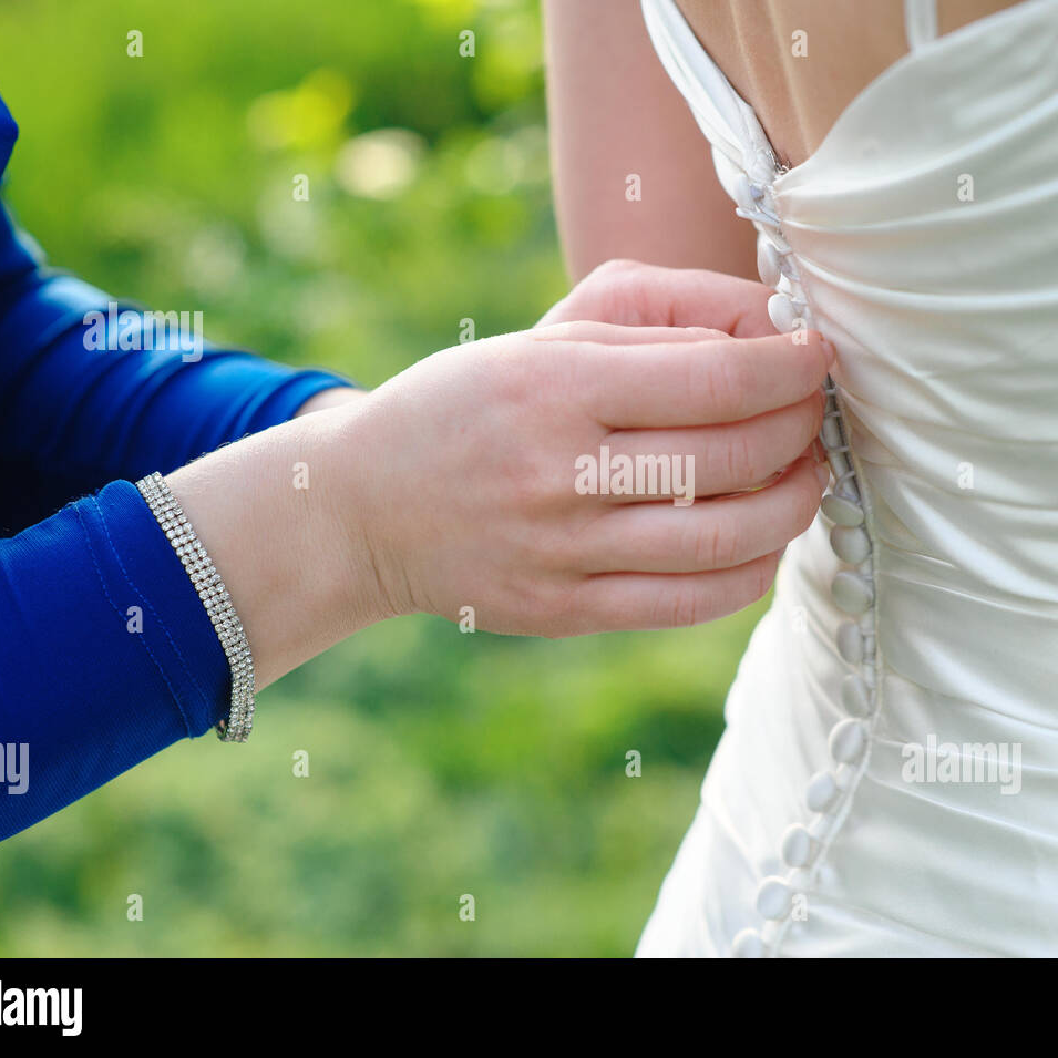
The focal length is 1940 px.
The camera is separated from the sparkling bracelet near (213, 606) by 45 centimetres.
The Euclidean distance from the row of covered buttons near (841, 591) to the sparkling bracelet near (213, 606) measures 15 centimetres.
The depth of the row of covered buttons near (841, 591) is 48 centimetres.
